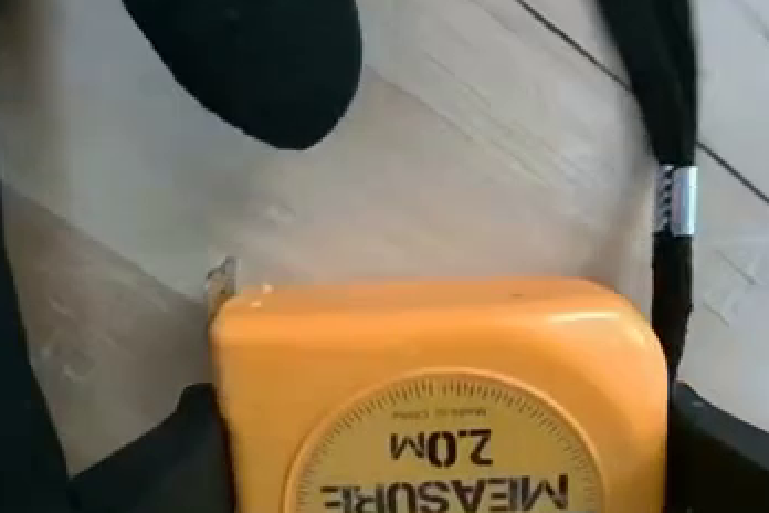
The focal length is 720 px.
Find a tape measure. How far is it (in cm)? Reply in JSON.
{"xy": [445, 403], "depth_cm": 9.0}
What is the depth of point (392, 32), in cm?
9.3
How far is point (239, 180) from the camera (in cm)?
10.0
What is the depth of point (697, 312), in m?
0.102
